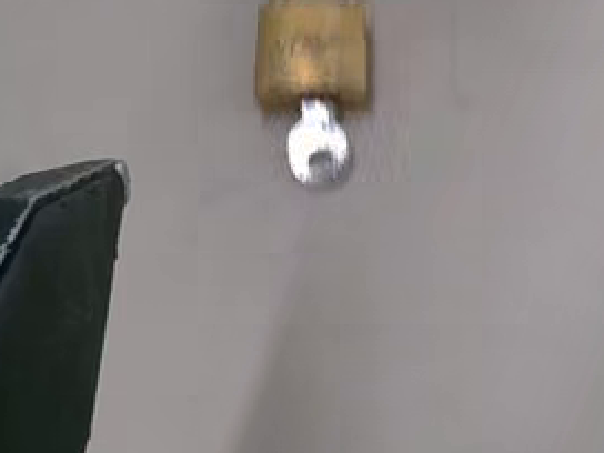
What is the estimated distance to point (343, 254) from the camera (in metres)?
0.17

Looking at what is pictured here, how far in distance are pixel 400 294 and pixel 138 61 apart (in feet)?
0.24

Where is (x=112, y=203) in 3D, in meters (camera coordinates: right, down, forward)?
(-0.022, -0.003, 0.101)

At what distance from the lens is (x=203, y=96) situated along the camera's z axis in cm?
18.0

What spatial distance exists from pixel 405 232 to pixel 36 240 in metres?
0.10

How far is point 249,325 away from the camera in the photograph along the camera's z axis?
6.30 inches

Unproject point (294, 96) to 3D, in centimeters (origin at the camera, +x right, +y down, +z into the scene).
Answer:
(-0.1, -2.6, 17.6)

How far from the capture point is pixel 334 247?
166mm

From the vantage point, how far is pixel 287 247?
16.6 centimetres

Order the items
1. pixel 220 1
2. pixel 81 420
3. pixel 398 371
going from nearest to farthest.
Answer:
pixel 81 420, pixel 398 371, pixel 220 1

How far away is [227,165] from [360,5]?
4.6 centimetres

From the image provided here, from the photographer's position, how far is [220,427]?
0.15 metres

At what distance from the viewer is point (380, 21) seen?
185mm

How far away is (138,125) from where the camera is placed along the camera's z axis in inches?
7.01

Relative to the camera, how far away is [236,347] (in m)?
0.16

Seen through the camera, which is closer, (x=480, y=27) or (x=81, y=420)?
(x=81, y=420)

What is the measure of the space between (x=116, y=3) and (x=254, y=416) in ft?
0.31

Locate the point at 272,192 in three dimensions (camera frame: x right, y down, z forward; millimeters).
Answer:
(-6, -7, 171)

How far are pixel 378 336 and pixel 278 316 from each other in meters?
0.02

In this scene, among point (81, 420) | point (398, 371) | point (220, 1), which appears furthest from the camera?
point (220, 1)

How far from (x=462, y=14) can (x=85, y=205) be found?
11.9 centimetres
